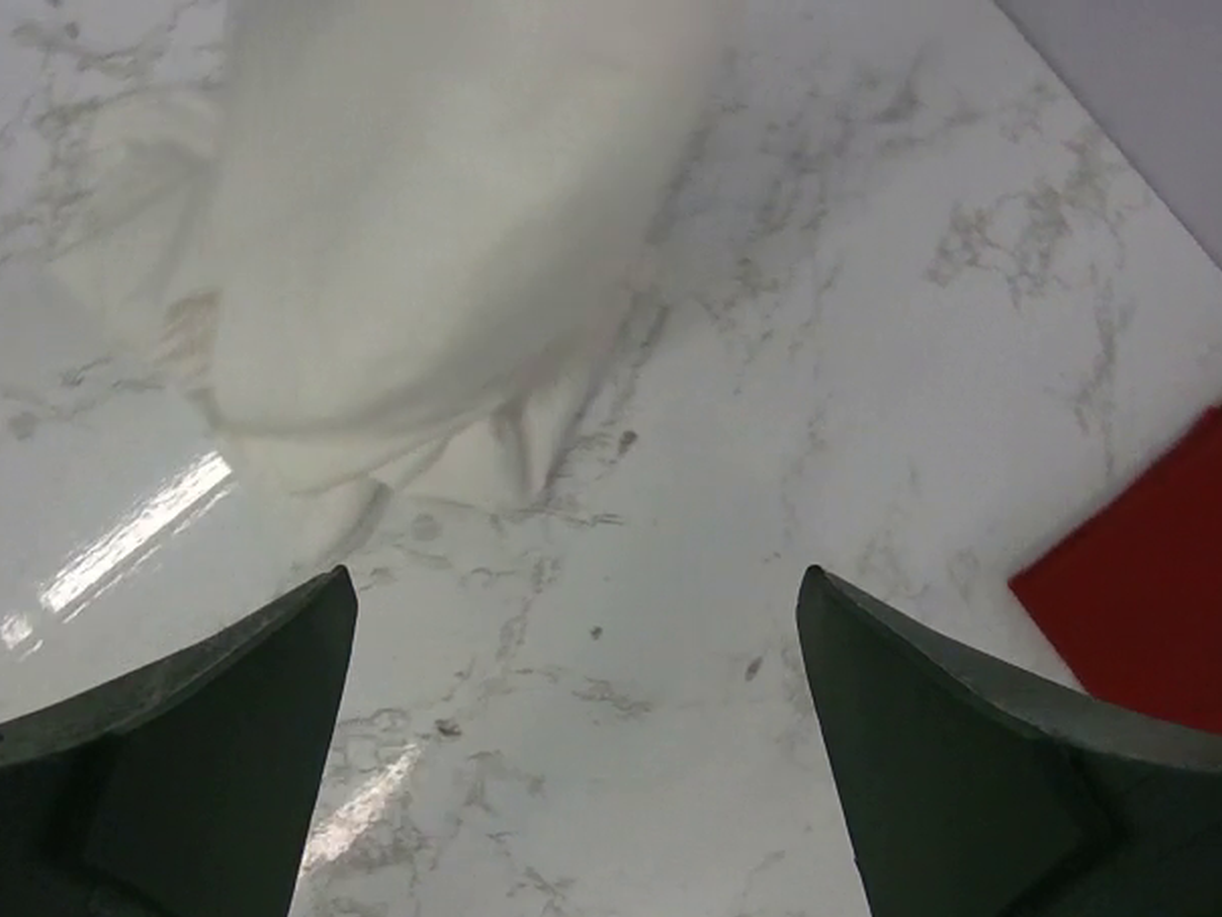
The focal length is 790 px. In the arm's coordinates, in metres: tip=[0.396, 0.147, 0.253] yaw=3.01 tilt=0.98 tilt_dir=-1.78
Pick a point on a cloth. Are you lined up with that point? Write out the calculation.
Cloth: at (1133, 598)
Going straight down, the gripper lands at: (520, 586)
Offset right in the image ≈ 0.304 m
Offset up in the image ≈ -0.008 m
Image right, in the arm's axes = (cos(yaw), sin(yaw)) = (cos(3.01), sin(3.01)) = (-0.991, 0.131)
Image up, in the arm's axes = (-sin(yaw), cos(yaw)) = (-0.131, -0.991)
Move = offset right × image right + offset up × image up = 0.304 × (-0.991, 0.131) + (-0.008) × (-0.131, -0.991) = (-0.300, 0.048) m
Goal = tip + move = (0.396, 0.147) + (-0.300, 0.048) = (0.096, 0.195) m
Length of the move = √((-0.300)² + 0.048²) = 0.304 m
Lined up (within 0.02 m)? 0.304 ≥ 0.02, so no
